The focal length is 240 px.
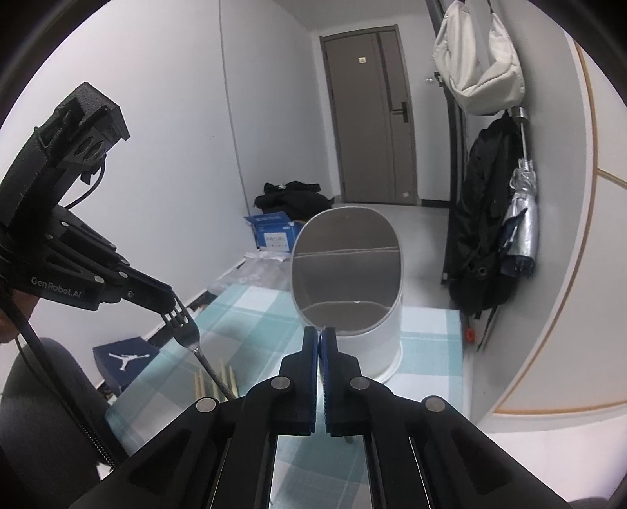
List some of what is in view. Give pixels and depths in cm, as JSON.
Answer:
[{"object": "fork", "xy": [187, 331], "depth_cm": 17.1}]

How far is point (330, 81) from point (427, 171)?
142.2 cm

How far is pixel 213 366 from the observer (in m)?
0.310

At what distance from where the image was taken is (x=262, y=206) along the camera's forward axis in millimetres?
1386

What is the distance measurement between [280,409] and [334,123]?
2731 millimetres

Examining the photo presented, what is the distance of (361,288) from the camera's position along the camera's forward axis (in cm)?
25.5

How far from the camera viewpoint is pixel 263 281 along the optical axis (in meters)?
1.092

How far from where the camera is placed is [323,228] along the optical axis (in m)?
0.263

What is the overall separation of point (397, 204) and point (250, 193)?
1.604 m

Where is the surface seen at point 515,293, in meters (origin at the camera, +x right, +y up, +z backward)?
(0.450, -0.050, -0.419)

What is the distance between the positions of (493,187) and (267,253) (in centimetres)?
121.6

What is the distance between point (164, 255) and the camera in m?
0.949

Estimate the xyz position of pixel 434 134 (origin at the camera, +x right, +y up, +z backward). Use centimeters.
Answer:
(111.5, 133.4, -188.7)

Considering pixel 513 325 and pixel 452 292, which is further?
pixel 452 292

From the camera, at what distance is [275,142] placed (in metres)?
1.589

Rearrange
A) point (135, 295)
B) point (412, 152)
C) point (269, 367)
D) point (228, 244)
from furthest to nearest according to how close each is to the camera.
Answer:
point (412, 152), point (228, 244), point (269, 367), point (135, 295)

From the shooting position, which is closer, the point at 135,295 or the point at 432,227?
the point at 135,295

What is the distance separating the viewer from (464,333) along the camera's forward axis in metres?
0.789
